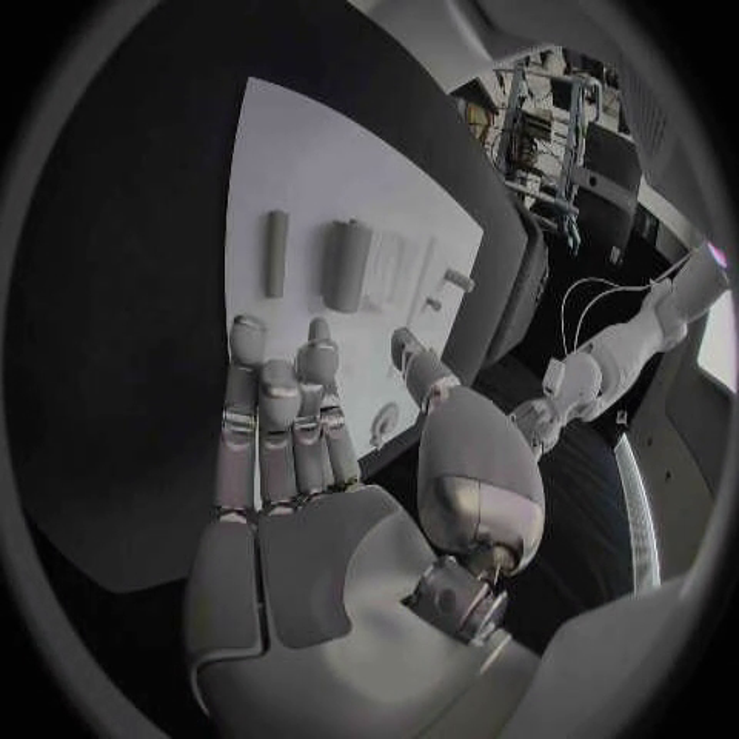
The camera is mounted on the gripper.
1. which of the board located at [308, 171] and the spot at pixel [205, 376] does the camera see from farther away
The spot at pixel [205, 376].
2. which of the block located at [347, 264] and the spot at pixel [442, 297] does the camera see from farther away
The spot at pixel [442, 297].
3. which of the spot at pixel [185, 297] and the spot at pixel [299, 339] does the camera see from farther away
The spot at pixel [299, 339].
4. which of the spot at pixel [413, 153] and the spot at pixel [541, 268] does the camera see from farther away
The spot at pixel [541, 268].
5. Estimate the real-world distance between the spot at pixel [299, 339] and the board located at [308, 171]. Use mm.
118 mm.
